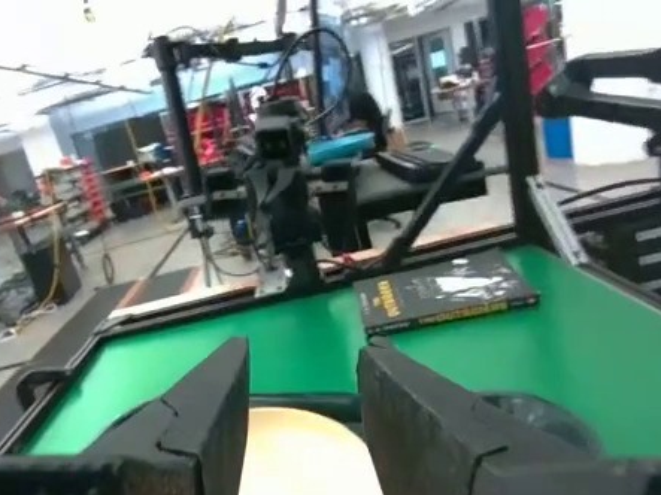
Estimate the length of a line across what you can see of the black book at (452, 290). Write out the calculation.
Physical span ≈ 22.3 cm
Opposite edges: (361, 310), (520, 276)
Span in the image = sqrt((520 - 361)^2 + (310 - 276)^2) = 163 px
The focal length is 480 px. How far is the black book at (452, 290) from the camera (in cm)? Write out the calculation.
Distance from the camera = focal length * physical span / span in the image = 480 * 22.3 / 163 = 65.7 cm
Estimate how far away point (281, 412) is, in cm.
45.4
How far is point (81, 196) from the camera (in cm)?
594.5
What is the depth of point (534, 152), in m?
0.779
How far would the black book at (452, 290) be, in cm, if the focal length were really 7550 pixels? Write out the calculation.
Distance from the camera = focal length * physical span / span in the image = 7550 * 22.3 / 163 = 1032.9 cm
